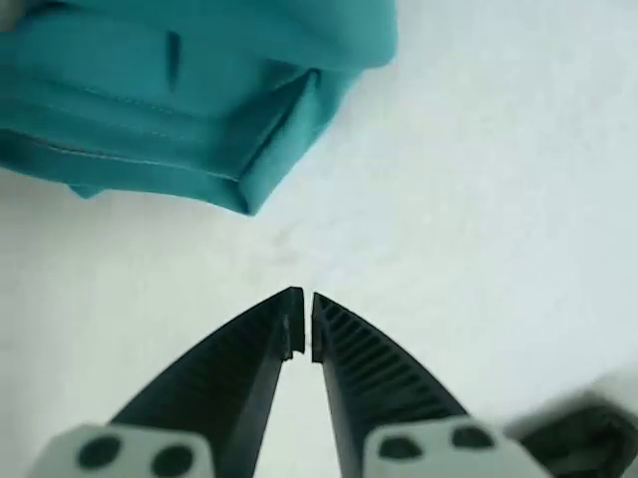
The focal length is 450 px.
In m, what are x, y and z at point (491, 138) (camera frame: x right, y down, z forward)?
(0.058, -0.036, 0.161)

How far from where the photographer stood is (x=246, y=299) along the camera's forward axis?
18.6 cm

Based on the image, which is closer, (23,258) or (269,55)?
(269,55)

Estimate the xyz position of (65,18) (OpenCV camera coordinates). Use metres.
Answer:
(-0.080, -0.067, 0.136)

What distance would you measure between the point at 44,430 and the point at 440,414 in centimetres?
21.1

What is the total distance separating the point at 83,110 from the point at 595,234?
0.189m

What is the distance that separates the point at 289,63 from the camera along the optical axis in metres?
0.145

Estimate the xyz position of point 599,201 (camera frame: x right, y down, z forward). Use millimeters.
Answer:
(102, -14, 170)

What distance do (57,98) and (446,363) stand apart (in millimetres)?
180

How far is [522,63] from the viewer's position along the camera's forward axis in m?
0.151

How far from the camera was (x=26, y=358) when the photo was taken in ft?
0.648

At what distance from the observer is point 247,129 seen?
15.1cm

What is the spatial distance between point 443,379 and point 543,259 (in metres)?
0.069

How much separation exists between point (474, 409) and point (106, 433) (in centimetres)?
17.7

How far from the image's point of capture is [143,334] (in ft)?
0.631

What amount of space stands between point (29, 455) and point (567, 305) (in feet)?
0.860

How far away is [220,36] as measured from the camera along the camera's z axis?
0.141 m

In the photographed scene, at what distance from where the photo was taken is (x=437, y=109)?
15.7 centimetres

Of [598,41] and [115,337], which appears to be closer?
[598,41]

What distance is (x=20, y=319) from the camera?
0.189m

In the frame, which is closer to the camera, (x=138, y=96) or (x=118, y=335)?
(x=138, y=96)
